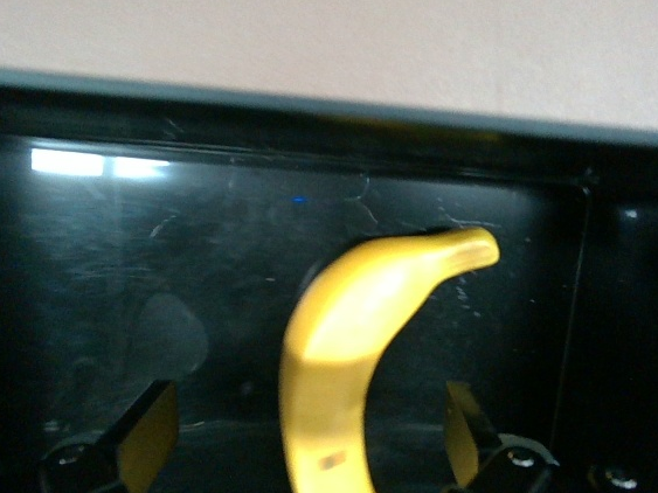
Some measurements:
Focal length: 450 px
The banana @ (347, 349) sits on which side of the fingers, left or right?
right
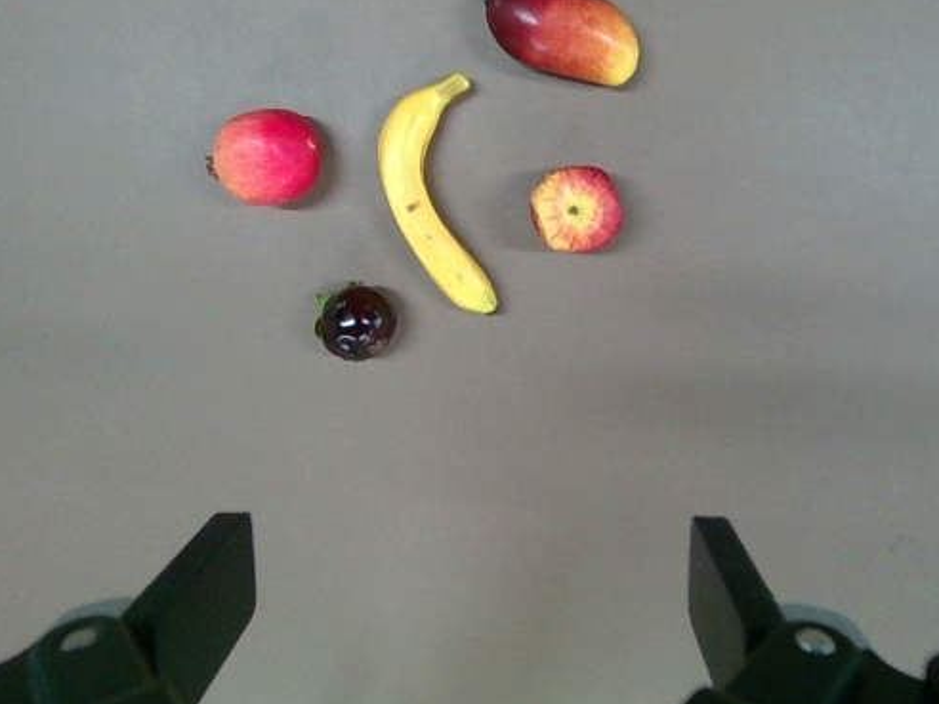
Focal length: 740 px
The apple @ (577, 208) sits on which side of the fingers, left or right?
right
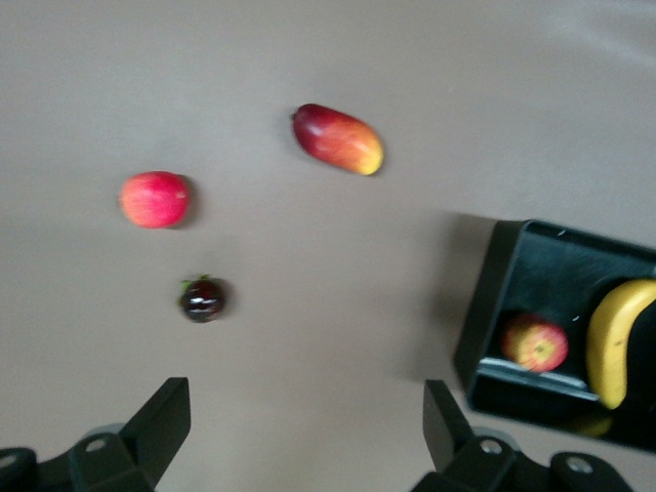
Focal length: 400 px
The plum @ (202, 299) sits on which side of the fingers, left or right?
left
